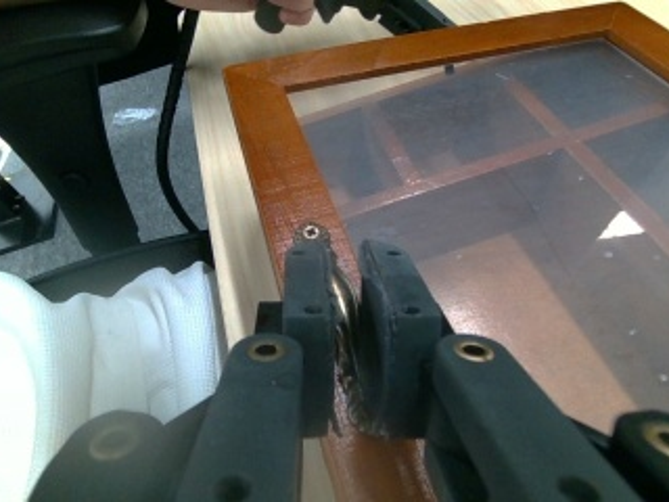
Operator: Estimate depth: pixel (521, 160).
Options: 0.10 m | 0.20 m | 0.40 m
Robot: 0.20 m
Operator: How far back from the lens is pixel (375, 109)?
Options: 0.21 m | 0.15 m
Robot: 0.21 m
Operator: what is distance of pixel (59, 168) to the camera
Options: 0.63 m | 0.39 m
Robot: 0.39 m
